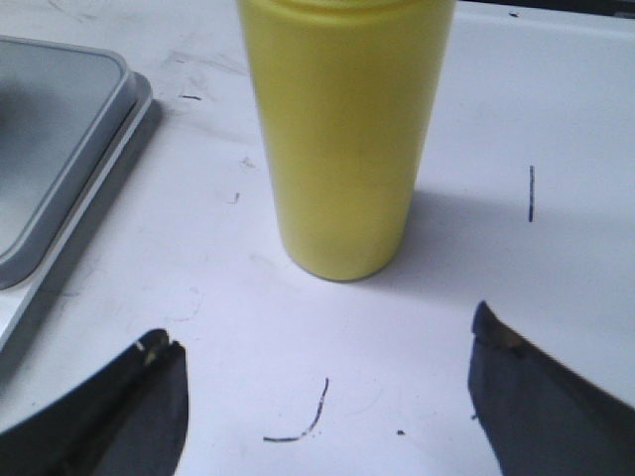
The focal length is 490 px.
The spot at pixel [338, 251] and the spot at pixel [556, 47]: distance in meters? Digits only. 0.233
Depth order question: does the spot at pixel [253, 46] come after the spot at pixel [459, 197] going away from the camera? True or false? False.
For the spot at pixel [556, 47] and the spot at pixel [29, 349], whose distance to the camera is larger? spot at pixel [556, 47]
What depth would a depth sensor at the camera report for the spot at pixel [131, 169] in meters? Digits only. 0.279
